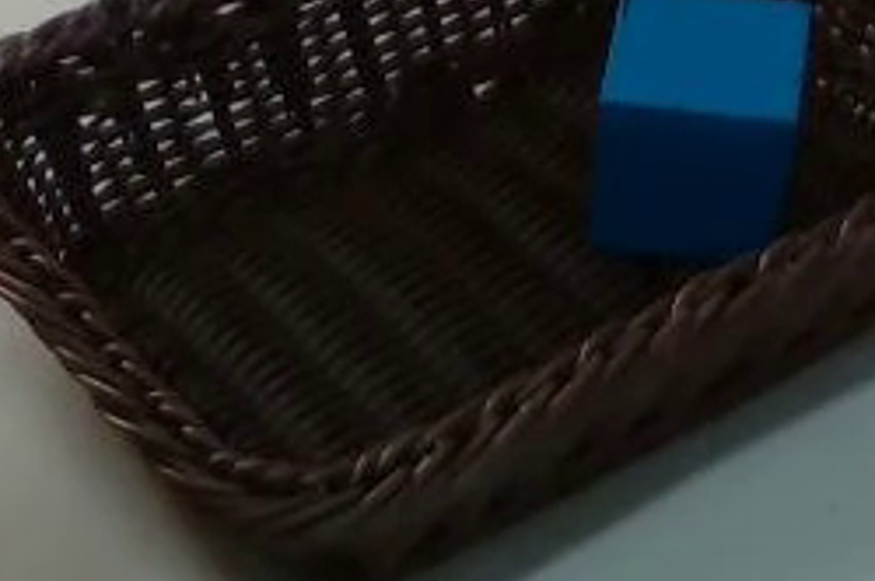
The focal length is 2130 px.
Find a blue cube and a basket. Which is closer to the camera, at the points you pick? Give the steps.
Blue cube: pixel (705, 82), depth: about 54.3 cm
Basket: pixel (278, 187), depth: about 60.7 cm
Depths: 54.3 < 60.7
Closer: blue cube
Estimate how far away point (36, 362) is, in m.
0.574
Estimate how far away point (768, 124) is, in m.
0.536
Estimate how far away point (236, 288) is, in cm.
58.0
